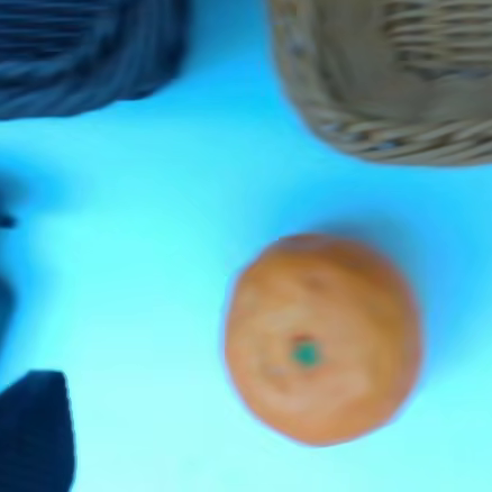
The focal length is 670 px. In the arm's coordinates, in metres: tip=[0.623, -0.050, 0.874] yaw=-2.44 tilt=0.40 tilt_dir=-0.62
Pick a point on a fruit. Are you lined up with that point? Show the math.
Fruit: pixel (322, 337)
Where the gripper would land: (341, 316)
Gap right in the picture ~ -0.006 m
Gap up in the picture ~ -0.008 m
Picture right, in the arm's axes = (cos(yaw), sin(yaw)) = (cos(-2.44), sin(-2.44)) = (-0.764, -0.645)
Picture up, in the arm's axes = (-sin(yaw), cos(yaw)) = (0.645, -0.764)
Move = gap right * picture right + gap up * picture up = -0.006 * (-0.764, -0.645) + (-0.008) * (0.645, -0.764) = (-0.001, 0.010) m
Goal = tip + move = (0.623, -0.050) + (-0.001, 0.010) = (0.622, -0.040) m
Length of the move = sqrt((-0.001)**2 + 0.010**2) = 0.010 m
Lined up (within 0.02 m)? 0.010 < 0.02, so yes
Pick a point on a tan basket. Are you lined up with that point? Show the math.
Tan basket: pixel (422, 58)
Where the gripper would land: (341, 316)
Gap right in the picture ~ 0.030 m
Gap up in the picture ~ 0.095 m
Picture right, in the arm's axes = (cos(yaw), sin(yaw)) = (cos(-2.44), sin(-2.44)) = (-0.764, -0.645)
Picture up, in the arm's axes = (-sin(yaw), cos(yaw)) = (0.645, -0.764)
Move = gap right * picture right + gap up * picture up = 0.030 * (-0.764, -0.645) + 0.095 * (0.645, -0.764) = (0.038, -0.092) m
Goal = tip + move = (0.623, -0.050) + (0.038, -0.092) = (0.661, -0.142) m
Length of the move = sqrt(0.038**2 + (-0.092)**2) = 0.100 m
Lined up (within 0.02 m)? 0.100 >= 0.02, so no
